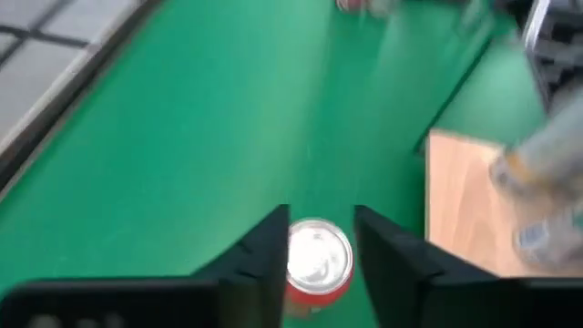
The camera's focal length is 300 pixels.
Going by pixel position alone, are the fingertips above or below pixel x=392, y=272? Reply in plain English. The fingertips appear above pixel x=392, y=272 in the picture.
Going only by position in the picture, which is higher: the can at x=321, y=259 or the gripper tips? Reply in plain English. The gripper tips are higher in the picture.
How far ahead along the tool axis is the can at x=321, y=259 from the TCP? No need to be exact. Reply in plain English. The can at x=321, y=259 is 7 centimetres ahead.
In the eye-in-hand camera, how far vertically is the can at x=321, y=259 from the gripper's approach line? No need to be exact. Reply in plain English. Go 7 centimetres down.
